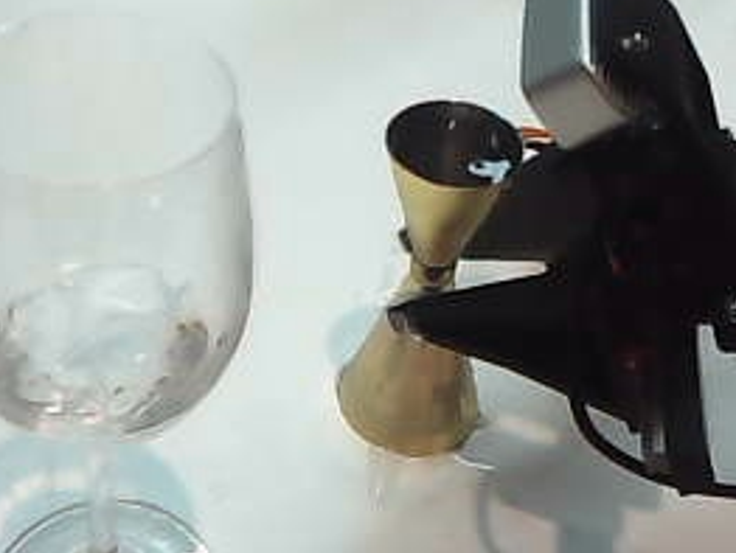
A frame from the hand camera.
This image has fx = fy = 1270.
what depth is the spot at (535,301) at
(in metres)
About 0.400 m.
what depth is the spot at (434,537) at
(in metres)
About 0.443 m.
what depth is the spot at (4,458) at
(in metres)
About 0.443 m.
what depth is the spot at (445,147) at
(in metres)
About 0.408 m.
what depth is the spot at (658,545) at
(in metres)
About 0.453 m.
what depth is the spot at (700,515) at
(in metres)
About 0.464 m.
I'd like the distance from the camera to the spot at (518,534). (in metres)
About 0.449 m.
